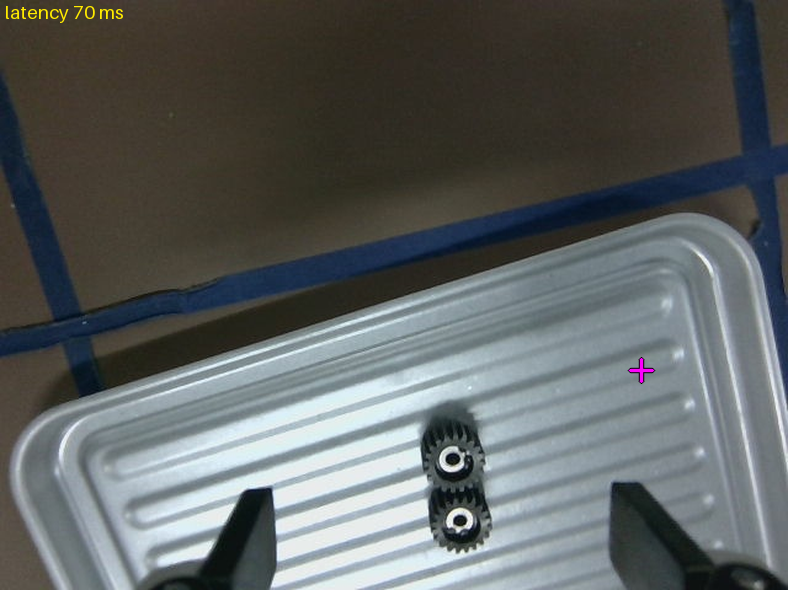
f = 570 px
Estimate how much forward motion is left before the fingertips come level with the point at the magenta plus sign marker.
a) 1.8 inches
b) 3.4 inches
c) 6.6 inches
a)
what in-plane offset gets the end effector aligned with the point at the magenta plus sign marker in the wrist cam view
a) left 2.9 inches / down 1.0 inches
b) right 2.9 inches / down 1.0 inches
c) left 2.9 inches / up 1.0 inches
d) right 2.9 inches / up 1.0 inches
d)
